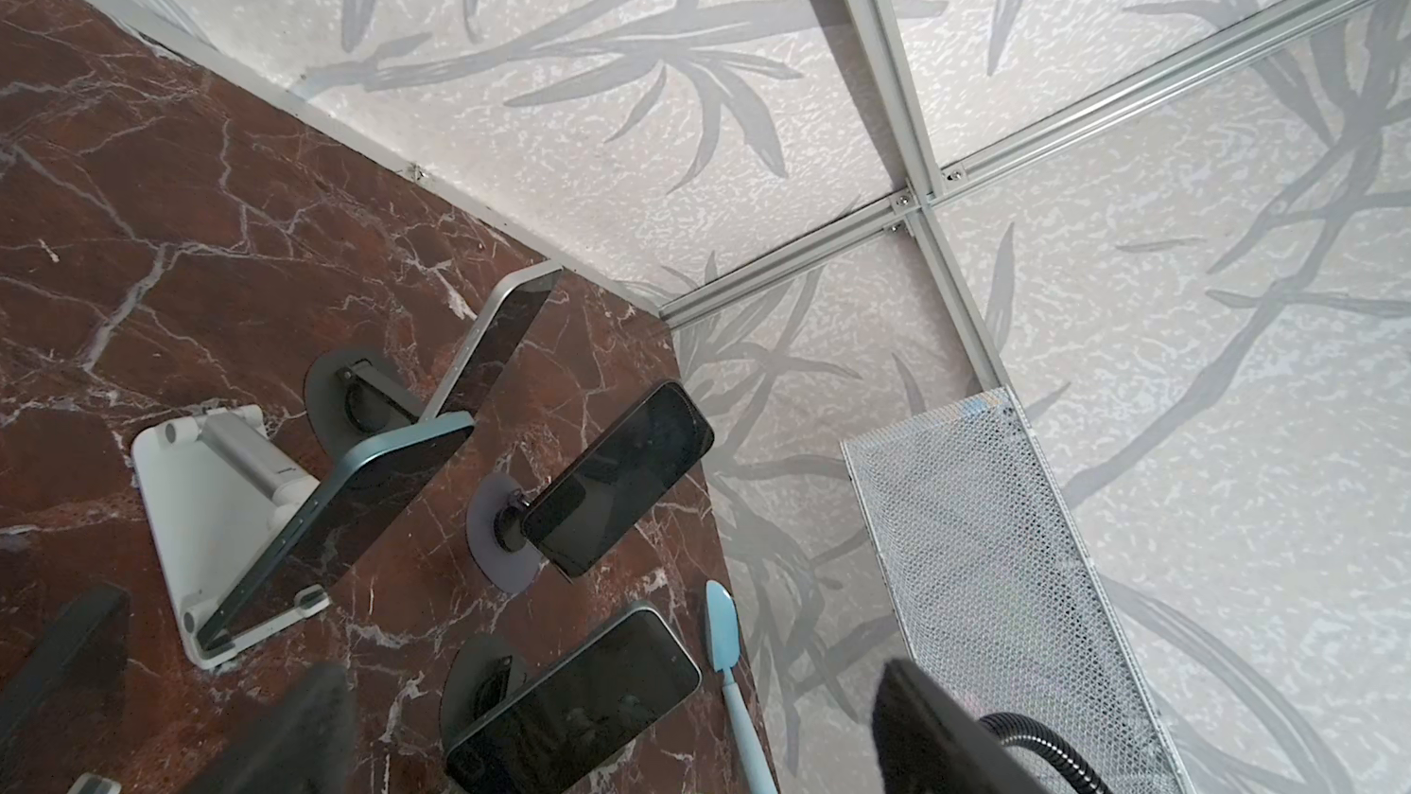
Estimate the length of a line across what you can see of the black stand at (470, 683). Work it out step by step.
Actual size ≈ 6.4 cm
Endpoints: (440, 711), (510, 647)
Apparent size = sqrt((510 - 440)^2 + (711 - 647)^2) = 95 px
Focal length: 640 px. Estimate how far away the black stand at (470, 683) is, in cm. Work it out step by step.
Depth = focal length * actual size / apparent size = 640 * 6.4 / 95 = 43.1 cm
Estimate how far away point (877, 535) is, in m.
0.684
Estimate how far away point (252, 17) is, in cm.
44.3
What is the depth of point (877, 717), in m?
0.094
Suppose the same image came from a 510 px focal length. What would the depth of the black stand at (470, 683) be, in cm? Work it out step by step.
Depth = focal length * actual size / apparent size = 510 * 6.4 / 95 = 34.4 cm
